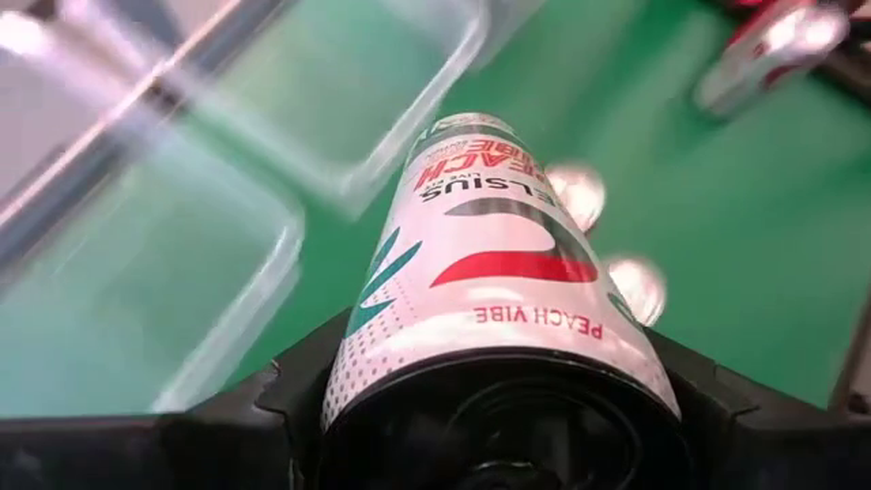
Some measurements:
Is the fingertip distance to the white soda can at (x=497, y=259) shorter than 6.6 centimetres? Yes.
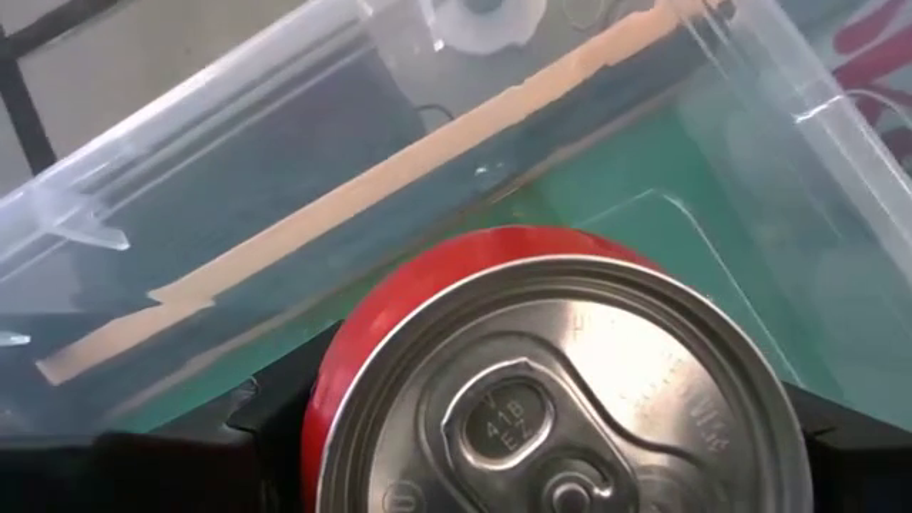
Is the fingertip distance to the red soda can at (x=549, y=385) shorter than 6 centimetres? Yes.
